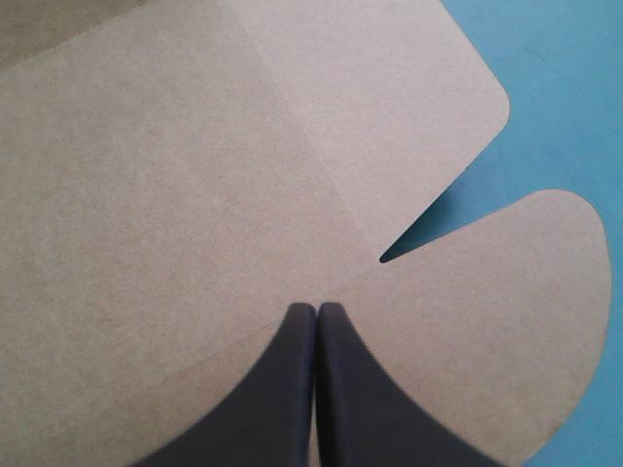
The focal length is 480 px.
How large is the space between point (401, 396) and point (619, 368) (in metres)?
0.205

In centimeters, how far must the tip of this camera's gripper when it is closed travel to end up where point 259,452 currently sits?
6.2

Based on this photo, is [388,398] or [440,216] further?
[440,216]

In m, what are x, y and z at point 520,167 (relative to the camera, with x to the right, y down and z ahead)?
(0.122, -0.025, 0.281)

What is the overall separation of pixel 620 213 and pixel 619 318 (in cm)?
6.2

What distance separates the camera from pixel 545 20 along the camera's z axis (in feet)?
1.109

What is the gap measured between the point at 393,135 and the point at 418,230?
0.057 m

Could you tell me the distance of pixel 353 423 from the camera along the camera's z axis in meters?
0.070

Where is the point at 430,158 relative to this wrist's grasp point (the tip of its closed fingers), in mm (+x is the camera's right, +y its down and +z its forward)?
(57, -58, 110)

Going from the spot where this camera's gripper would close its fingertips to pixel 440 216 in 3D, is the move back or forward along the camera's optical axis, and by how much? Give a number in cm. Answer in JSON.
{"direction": "forward", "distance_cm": 14.3}

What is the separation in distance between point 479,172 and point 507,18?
13.3cm

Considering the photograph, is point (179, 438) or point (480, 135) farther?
point (480, 135)

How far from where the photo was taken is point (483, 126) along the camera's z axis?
237 mm

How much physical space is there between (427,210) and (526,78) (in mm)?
122

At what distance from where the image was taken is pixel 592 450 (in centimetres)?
21.2

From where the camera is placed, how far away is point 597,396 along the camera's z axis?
8.79 inches

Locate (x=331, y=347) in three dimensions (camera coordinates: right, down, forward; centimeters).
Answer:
(0.4, 2.7, 9.5)

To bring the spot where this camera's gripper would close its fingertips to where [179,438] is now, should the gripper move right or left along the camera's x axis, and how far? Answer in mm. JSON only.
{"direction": "left", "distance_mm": 19}

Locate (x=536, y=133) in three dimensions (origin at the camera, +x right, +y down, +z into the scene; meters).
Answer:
(0.137, -0.047, 0.293)

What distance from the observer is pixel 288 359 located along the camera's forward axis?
9.0 cm

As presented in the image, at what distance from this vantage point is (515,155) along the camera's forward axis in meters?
0.285

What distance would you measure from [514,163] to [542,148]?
2.2cm

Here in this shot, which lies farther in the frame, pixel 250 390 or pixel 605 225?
pixel 605 225

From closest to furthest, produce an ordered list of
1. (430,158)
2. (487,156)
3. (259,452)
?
1. (259,452)
2. (430,158)
3. (487,156)

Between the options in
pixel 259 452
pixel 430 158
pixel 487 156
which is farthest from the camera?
pixel 487 156

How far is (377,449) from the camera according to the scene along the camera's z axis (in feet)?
0.206

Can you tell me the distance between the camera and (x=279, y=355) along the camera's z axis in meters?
0.091
